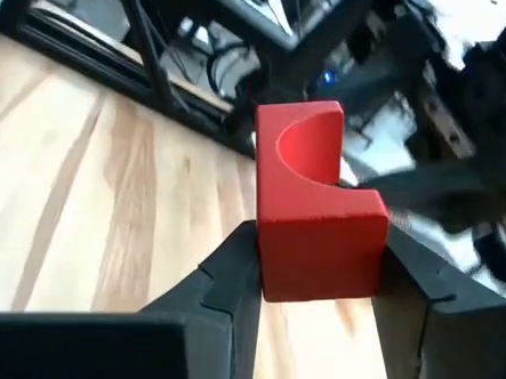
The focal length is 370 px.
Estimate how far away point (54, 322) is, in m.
0.035
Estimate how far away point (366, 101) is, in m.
0.200
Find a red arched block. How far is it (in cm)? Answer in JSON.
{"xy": [321, 220], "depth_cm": 8.2}
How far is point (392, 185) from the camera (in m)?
0.162
